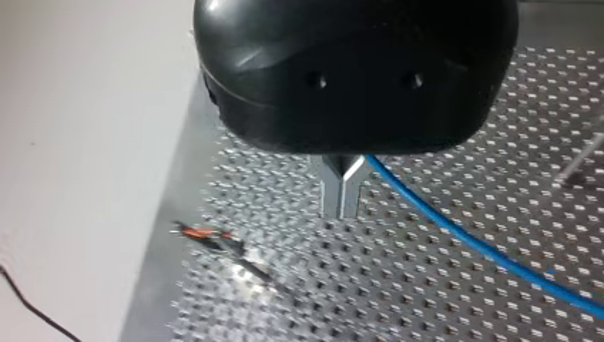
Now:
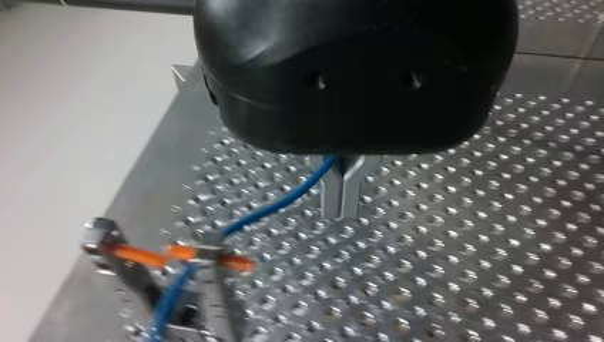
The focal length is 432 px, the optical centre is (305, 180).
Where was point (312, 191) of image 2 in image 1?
hidden
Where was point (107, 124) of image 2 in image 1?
[160, 92]
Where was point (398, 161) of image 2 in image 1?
hidden
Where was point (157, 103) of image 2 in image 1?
[191, 70]
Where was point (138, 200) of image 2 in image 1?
[189, 154]
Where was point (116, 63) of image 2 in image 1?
[156, 33]
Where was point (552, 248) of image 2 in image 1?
[451, 174]
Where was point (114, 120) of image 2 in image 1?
[164, 88]
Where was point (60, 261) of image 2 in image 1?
[151, 195]
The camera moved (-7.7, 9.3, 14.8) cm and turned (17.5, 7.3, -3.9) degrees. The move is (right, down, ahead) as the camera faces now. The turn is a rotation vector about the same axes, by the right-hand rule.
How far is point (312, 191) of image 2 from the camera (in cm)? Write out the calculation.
Same point in image 1: hidden, so can't triangulate
Depth: about 31.8 cm
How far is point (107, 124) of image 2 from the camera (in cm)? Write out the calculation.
Same point in image 1: (160, 92)
Lens distortion: small
Corrected for the turn = (160, 92) rotated by (-17.5, -7.3, 3.9) degrees = (101, 212)
Shift in y = 212 - 124 = 88 px
Pixels from centre = 212 - 180 = 32 px
Depth = (focal length * move down - pixels from centre * move ahead) / shift = (432 * 9.3 - 32 * 14.8) / 88 = (4017.6 - 473.6) / 88 = 3544 / 88 = 40.3 cm
